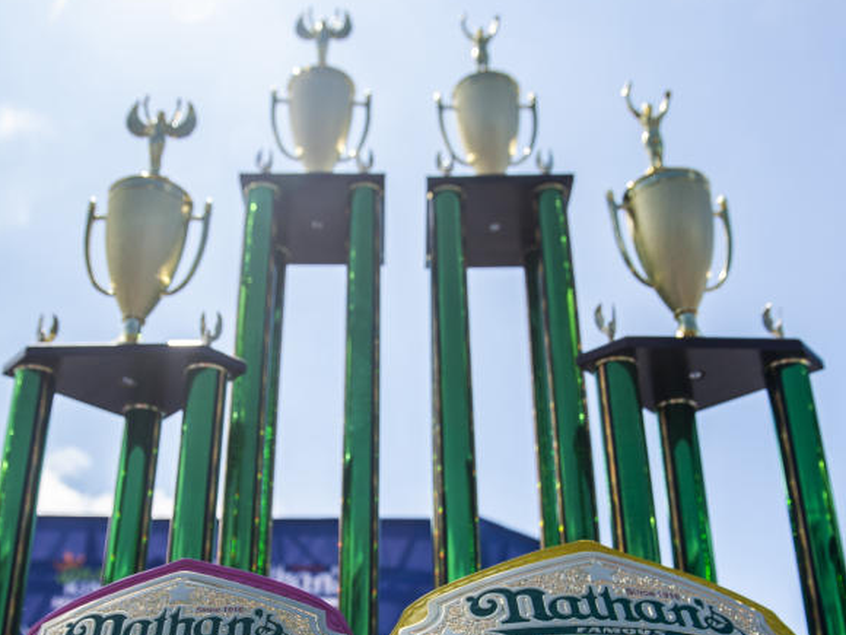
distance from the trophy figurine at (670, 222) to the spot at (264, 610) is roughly 0.80 m
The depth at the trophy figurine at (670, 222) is 1.45 m.
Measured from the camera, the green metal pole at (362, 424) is 1.47 m away.
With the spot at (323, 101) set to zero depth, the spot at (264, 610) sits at -0.79 m.
